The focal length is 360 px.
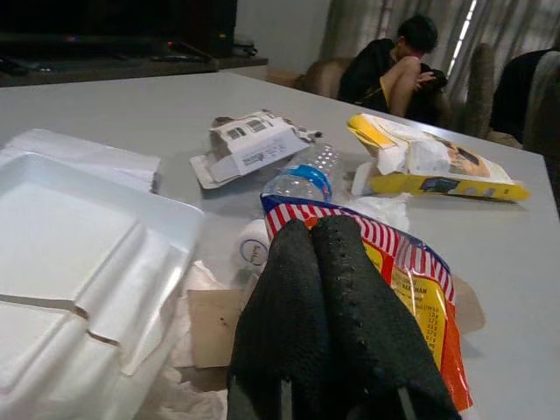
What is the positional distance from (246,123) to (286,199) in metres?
0.193

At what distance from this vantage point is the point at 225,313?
0.159 m

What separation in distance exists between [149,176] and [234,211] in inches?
2.77

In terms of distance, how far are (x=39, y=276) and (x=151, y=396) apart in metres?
0.062

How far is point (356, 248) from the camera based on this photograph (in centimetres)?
7.3

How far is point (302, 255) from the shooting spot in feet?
0.241

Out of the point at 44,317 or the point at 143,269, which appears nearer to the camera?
the point at 44,317

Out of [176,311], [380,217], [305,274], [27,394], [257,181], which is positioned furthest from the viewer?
[257,181]

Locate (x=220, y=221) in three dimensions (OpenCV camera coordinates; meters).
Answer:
(-0.047, 0.011, 0.272)

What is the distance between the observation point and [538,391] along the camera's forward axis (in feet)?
0.592

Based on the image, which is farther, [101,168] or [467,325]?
[101,168]

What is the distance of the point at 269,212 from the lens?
0.459ft

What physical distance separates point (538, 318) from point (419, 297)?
0.440 feet

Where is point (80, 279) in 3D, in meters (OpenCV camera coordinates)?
(-0.080, 0.029, 0.140)

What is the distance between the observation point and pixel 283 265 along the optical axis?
71 mm

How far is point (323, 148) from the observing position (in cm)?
31.8

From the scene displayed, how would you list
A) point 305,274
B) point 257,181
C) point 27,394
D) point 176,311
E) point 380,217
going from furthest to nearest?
point 257,181
point 380,217
point 176,311
point 27,394
point 305,274

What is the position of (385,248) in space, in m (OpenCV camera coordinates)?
(0.045, 0.018, 0.154)

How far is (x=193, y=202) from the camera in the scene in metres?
0.292

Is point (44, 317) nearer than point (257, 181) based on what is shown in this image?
Yes

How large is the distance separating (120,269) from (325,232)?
111 mm

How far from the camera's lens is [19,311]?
121mm

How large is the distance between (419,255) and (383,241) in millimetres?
25
